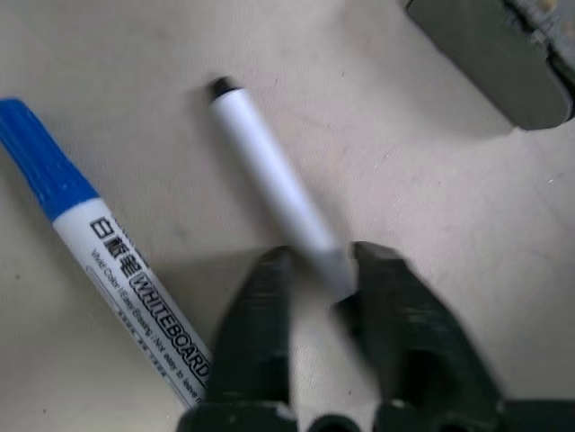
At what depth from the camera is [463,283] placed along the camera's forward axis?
11.8 cm

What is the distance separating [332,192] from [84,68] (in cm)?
8.4

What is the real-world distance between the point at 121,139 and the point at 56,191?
0.081ft

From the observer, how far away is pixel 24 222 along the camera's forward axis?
0.324ft

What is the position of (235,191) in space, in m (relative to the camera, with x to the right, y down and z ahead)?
(-0.016, -0.008, 0.108)

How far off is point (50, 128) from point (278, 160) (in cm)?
6.8

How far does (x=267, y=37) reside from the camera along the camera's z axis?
0.365 feet

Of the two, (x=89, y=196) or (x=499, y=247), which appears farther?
(x=499, y=247)

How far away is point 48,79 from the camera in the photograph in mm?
104

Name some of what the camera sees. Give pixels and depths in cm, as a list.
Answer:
- black-capped marker (270,175): 10.2 cm

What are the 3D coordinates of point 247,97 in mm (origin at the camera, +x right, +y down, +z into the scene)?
(-12, -36, 106)

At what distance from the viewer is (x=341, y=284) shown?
0.097m

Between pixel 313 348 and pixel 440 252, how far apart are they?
52 mm

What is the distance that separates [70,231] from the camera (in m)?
0.089

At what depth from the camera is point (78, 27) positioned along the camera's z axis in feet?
0.344

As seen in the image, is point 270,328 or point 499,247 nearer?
point 270,328

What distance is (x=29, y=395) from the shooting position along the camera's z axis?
3.92 inches

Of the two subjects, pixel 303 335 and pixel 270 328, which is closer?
pixel 270 328
